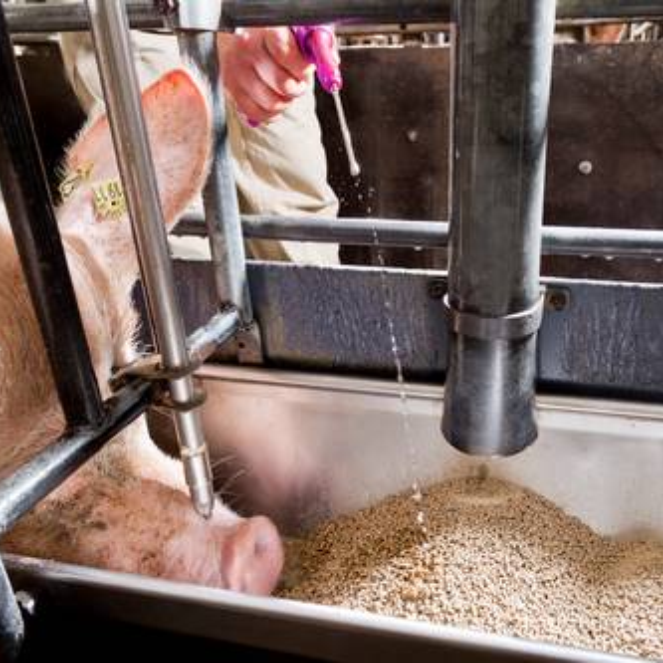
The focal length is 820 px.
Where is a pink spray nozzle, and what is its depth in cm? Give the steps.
Pixel: (321, 54)
Endpoints: (307, 26), (339, 90)
Span in pixels = √((339 − 307)² + (90 − 26)²) = 72 px
Actual span ≈ 6.6 cm
Depth = focal length × actual span ÷ span in pixels = 820 × 6.6 ÷ 72 = 75.2 cm
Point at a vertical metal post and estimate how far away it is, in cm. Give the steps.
Pixel: (221, 192)
Endpoints: (202, 0), (241, 347)
Span in pixels = √((241 − 202)² + (347 − 0)²) = 349 px
Actual span ≈ 33.1 cm
Depth = focal length × actual span ÷ span in pixels = 820 × 33.1 ÷ 349 = 77.8 cm
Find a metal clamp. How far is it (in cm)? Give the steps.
Pixel: (496, 323)
Endpoints: (450, 323), (540, 321)
Span in pixels = √((540 − 450)² + (323 − 321)²) = 90 px
Actual span ≈ 6.9 cm
Depth = focal length × actual span ÷ span in pixels = 820 × 6.9 ÷ 90 = 62.9 cm
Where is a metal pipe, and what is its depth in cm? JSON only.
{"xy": [552, 239], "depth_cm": 76.6}
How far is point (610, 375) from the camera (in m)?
0.811
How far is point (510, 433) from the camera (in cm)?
67.8
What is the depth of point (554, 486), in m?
0.861
